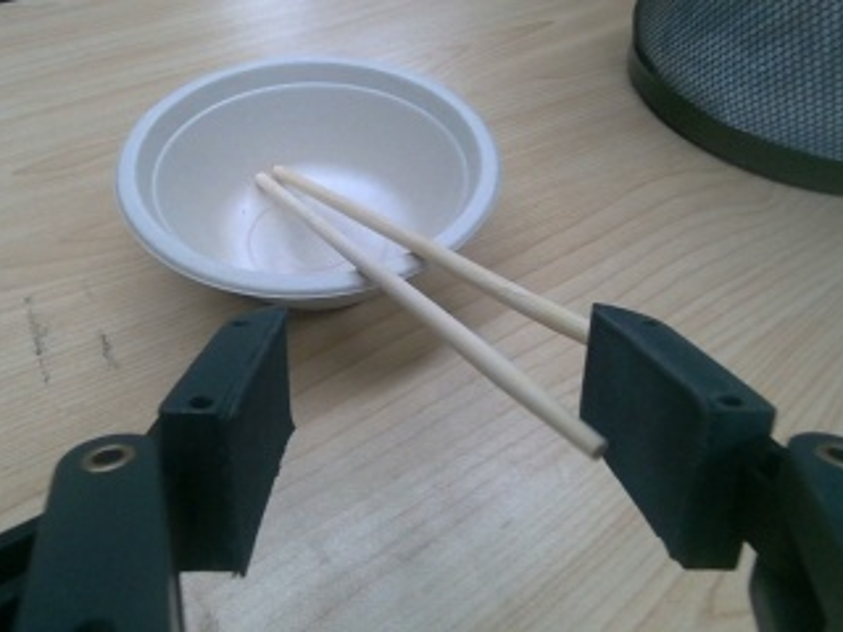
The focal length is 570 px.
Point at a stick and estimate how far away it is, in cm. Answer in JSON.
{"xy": [438, 254], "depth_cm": 17.0}
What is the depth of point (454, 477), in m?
0.175
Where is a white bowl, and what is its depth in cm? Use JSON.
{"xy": [343, 119], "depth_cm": 23.4}
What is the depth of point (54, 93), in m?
0.296
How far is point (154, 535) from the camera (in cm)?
5.6
